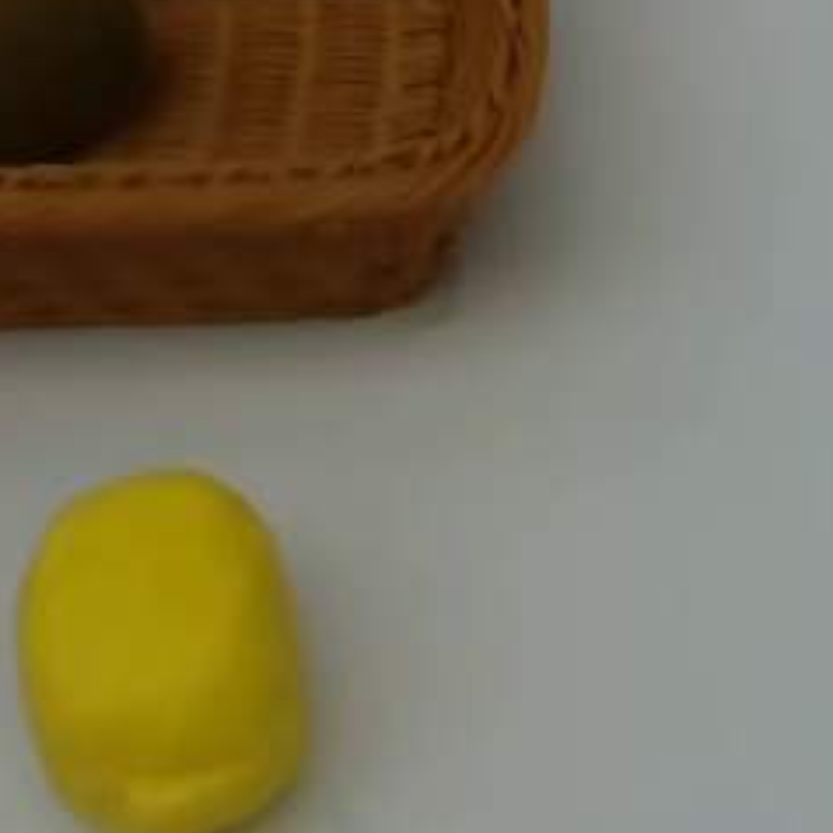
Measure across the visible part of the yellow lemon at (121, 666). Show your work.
Real span ~ 5.4 cm
Edges: (22, 683), (295, 638)
Span in the image = sqrt((295 - 22)**2 + (683 - 638)**2) = 277 px
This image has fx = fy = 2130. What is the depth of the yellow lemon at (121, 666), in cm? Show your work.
Distance from the camera = focal length * real span / span in the image = 2130 * 5.4 / 277 = 41.5 cm
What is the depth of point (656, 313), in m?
0.54
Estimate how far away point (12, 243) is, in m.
0.51
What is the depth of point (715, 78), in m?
0.60
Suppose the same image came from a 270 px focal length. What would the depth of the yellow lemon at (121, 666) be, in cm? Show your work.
Distance from the camera = focal length * real span / span in the image = 270 * 5.4 / 277 = 5.3 cm
